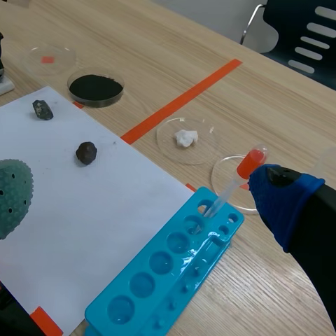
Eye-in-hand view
Please verify whether the lens is less than 0.5 m from the blue tray @ (163, 280). Return JSON. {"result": true}
What's the camera's distance to the surface at (285, 142) (metres)? Return JSON. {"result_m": 0.418}
Now determine: the surface at (320, 158) or the surface at (129, 15), which is farther from the camera? Return JSON. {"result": "surface at (129, 15)"}
Range to the surface at (77, 301) (metres)? Return JSON. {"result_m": 0.253}
At what distance from the camera does the surface at (321, 86) appear (metres)? Return JSON. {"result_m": 0.524}
When you look at this picture and think about how far things are from the camera, which would you say is nearer, the surface at (317, 73) or the surface at (190, 106)? Return JSON. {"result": "surface at (190, 106)"}
Judging from the image, how far is the surface at (77, 301) from the blue tray @ (163, 280) (metres)? Return JSON. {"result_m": 0.102}
